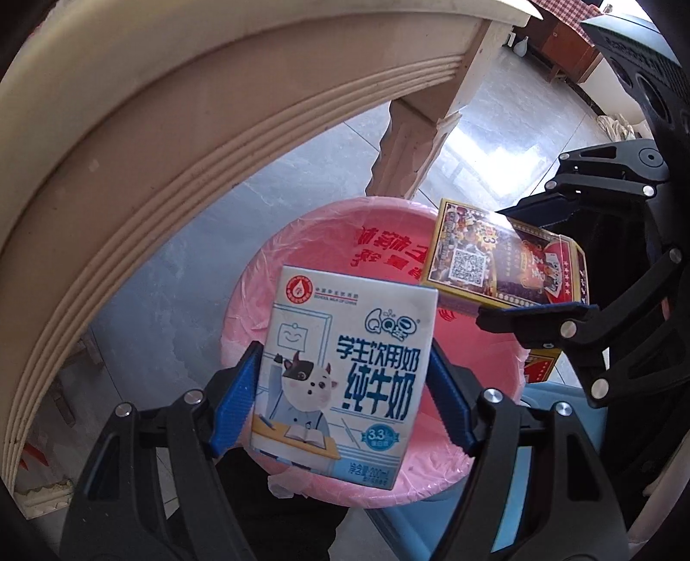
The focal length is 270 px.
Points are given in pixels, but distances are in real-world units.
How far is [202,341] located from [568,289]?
51.4 cm

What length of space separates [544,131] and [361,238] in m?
1.142

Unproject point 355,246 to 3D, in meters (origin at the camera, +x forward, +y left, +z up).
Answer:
(0.275, -0.011, 0.032)

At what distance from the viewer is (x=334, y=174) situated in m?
0.549

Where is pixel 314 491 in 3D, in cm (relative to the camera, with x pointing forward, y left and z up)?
(15.0, 2.3, -16.0)

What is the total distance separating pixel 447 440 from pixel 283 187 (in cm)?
52.3

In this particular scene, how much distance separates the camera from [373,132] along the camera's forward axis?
0.602 meters

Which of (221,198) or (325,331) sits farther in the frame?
(221,198)

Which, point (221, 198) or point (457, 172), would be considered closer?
point (221, 198)

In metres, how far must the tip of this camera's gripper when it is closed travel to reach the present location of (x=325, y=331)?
0.036

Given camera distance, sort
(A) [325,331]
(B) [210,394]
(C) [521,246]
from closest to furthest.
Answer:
(B) [210,394]
(A) [325,331]
(C) [521,246]

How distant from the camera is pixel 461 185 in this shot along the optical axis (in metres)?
0.587

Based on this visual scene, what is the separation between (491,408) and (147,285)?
0.593m

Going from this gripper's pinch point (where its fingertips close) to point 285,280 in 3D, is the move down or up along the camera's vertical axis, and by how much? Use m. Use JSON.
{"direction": "up", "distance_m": 0.033}

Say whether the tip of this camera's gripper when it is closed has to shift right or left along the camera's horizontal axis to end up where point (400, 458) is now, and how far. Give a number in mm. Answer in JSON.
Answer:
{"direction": "right", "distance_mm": 22}

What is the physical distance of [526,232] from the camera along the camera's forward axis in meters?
0.124

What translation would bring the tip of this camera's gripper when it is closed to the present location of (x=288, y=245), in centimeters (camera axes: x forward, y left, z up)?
(7.9, 4.5, 6.0)

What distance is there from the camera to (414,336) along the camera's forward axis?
0.093 meters

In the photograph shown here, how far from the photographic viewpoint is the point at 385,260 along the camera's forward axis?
314 millimetres

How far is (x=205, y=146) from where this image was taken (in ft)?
0.254

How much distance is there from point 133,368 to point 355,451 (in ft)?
1.801

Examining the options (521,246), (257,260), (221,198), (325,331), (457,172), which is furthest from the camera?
(457,172)

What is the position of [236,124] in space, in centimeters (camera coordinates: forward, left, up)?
(8.0, 4.0, 5.6)

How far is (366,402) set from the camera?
0.090 metres

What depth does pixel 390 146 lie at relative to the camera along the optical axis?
0.332m

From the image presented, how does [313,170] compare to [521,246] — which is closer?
[521,246]

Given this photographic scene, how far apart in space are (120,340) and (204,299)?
0.237m
